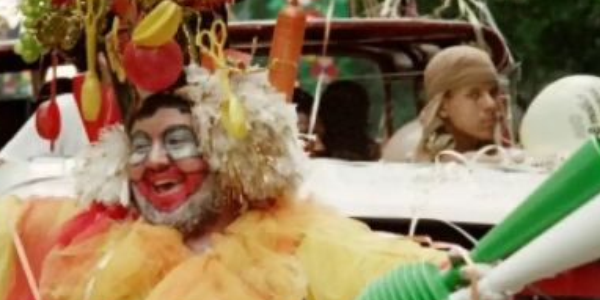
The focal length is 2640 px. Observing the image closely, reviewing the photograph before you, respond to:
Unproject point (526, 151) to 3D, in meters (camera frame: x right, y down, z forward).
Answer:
(0.67, 0.00, 7.81)

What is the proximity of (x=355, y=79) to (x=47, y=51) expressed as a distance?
11.6ft

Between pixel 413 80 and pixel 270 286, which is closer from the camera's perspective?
pixel 270 286

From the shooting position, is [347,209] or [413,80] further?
[413,80]

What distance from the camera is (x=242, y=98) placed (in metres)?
6.20

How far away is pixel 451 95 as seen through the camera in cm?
817

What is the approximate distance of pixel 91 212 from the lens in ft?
20.8

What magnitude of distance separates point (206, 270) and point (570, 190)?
1.31m

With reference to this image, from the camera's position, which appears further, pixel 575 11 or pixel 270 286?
pixel 575 11

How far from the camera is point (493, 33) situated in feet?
31.6

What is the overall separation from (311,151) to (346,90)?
6.11 ft

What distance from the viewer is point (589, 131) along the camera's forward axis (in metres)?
7.93

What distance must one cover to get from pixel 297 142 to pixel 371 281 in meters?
0.64

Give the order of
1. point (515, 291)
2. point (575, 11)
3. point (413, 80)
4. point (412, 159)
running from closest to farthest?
point (515, 291) → point (412, 159) → point (413, 80) → point (575, 11)

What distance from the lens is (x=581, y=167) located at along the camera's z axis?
16.3 ft

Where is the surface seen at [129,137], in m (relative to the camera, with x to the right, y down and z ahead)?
(-0.41, -0.03, 6.28)

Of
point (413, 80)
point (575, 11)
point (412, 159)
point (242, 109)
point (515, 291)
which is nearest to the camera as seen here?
point (515, 291)

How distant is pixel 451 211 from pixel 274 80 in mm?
616

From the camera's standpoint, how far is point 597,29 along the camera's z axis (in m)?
42.1

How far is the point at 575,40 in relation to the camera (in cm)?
4200

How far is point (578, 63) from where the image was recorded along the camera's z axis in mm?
42827

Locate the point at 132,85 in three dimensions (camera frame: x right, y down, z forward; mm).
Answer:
(-403, -155, 6365)

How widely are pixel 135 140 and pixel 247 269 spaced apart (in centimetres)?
44
